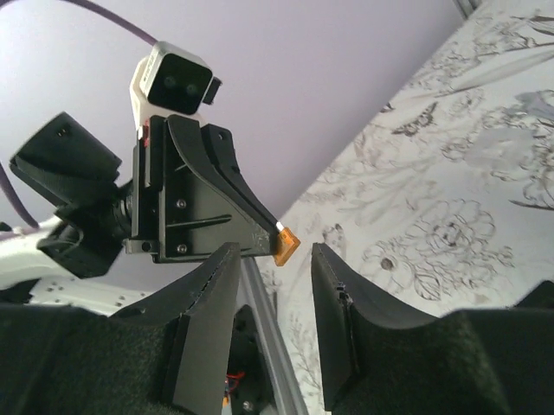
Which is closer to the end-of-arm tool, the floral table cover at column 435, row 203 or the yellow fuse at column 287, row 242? yellow fuse
